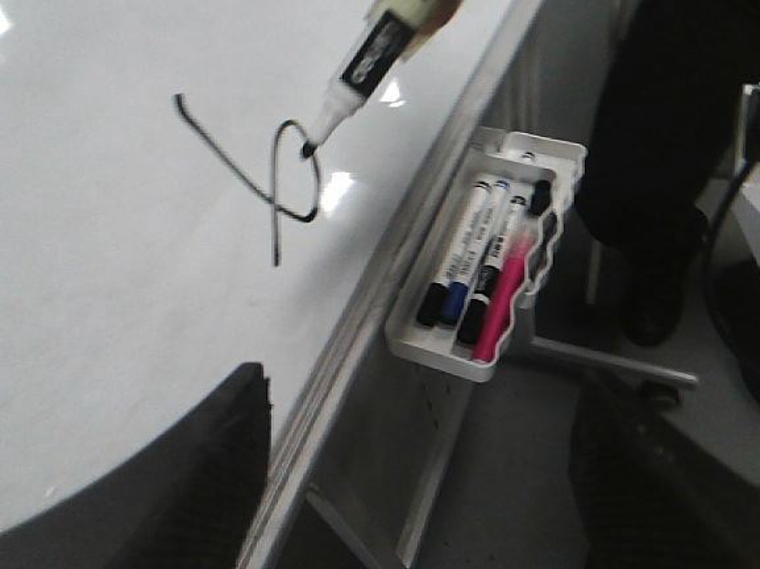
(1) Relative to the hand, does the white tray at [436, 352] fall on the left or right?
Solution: Horizontally, the white tray at [436, 352] is offset from the gripper to the right.
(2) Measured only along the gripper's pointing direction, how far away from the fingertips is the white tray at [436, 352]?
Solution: Moving straight along its axis, the tool tip reaches the level of the white tray at [436, 352] after 0.296 metres.
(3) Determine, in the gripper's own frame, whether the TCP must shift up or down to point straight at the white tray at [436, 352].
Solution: In gripper coordinates, pointing straight at the white tray at [436, 352] requires the gripper to move down.
